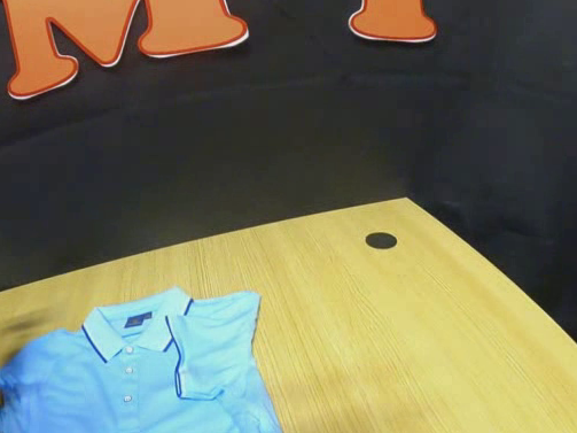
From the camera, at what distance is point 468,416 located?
271 mm

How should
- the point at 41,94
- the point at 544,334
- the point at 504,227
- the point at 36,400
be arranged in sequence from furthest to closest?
the point at 504,227 > the point at 41,94 > the point at 544,334 > the point at 36,400

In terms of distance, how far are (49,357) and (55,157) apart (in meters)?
0.336

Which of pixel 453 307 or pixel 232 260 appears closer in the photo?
pixel 453 307

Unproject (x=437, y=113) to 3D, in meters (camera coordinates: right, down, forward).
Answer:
(0.262, -0.218, 0.593)

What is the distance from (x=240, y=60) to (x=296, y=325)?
1.352ft

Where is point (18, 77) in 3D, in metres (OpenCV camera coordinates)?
(-0.364, -0.257, 0.387)

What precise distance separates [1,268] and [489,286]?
834 millimetres

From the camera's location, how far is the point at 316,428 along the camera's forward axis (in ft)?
0.923

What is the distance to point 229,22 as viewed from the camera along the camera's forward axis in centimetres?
43.9

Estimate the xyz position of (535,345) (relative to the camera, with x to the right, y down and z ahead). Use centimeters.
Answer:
(29.8, 14.8, 33.8)

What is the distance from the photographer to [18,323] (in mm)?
460

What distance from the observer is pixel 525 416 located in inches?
10.03

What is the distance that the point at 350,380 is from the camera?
333 mm

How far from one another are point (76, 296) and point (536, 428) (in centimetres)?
66.7

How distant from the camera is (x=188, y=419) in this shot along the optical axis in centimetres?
29.4

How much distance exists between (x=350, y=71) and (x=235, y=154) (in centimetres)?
23.3

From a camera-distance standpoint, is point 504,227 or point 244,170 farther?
point 504,227

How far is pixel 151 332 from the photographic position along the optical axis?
0.418 m

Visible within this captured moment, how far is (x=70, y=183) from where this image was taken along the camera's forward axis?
512 mm

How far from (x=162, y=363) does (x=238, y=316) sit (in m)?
0.115

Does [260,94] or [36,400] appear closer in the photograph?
[36,400]

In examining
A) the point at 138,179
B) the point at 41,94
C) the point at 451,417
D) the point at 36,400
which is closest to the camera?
the point at 451,417
